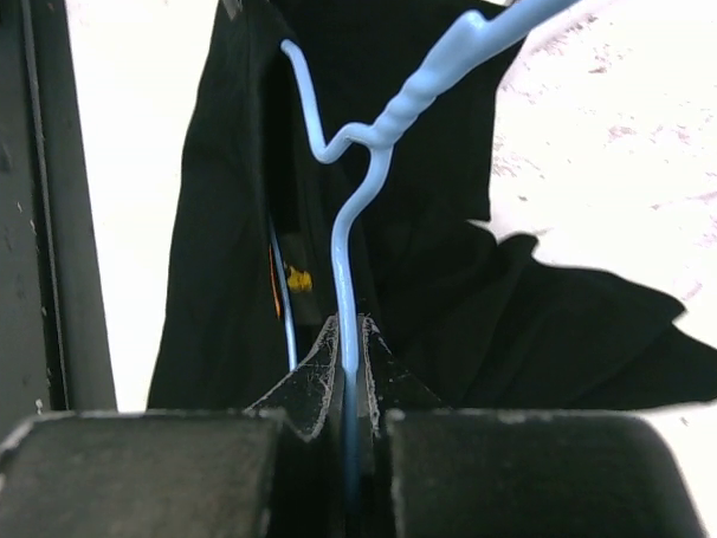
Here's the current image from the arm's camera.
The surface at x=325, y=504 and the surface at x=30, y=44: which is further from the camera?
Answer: the surface at x=30, y=44
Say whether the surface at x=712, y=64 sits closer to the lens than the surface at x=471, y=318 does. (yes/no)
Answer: no
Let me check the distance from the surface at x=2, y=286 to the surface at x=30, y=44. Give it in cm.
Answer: around 19.1 cm
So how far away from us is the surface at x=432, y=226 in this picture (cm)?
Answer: around 32.3 cm
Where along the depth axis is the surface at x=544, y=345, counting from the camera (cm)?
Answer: around 31.5 cm
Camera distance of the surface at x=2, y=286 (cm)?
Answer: around 29.4 cm
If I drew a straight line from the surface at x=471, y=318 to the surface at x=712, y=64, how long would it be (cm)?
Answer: around 38.7 cm
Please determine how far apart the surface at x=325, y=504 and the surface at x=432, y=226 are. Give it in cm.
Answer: around 27.6 cm
